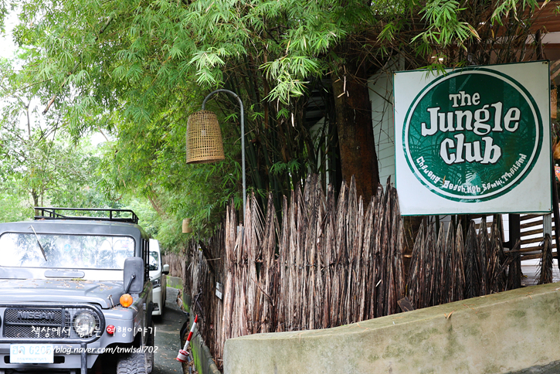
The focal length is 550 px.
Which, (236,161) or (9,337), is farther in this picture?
(236,161)

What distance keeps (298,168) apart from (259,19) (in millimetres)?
2358

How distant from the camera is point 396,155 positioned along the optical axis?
4.34 meters

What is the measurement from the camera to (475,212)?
13.9ft

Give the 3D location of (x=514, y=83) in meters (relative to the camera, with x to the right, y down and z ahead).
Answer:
(1.78, -0.78, 4.28)

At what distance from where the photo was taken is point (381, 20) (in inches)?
187

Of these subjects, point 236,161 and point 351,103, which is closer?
point 351,103

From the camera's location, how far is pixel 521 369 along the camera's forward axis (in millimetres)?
3670

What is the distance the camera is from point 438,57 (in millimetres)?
4327

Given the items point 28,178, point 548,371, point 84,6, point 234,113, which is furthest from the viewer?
point 28,178

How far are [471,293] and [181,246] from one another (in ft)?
60.7

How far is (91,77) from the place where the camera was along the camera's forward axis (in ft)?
18.5

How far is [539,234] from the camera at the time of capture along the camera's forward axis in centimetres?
821

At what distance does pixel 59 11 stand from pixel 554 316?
5436mm

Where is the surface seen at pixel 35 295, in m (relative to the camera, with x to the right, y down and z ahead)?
(-2.14, 0.95, 4.65)

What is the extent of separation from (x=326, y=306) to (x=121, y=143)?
22.6ft

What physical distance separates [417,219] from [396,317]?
211 cm

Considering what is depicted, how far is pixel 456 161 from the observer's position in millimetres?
4302

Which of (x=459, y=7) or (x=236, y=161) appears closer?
(x=459, y=7)

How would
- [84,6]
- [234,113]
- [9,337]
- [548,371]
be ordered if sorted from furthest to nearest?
1. [234,113]
2. [84,6]
3. [9,337]
4. [548,371]

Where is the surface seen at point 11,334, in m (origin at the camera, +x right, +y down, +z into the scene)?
(-2.26, 1.24, 4.46)

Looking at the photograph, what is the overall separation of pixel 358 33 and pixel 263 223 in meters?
1.87

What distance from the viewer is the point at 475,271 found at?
4.41 metres
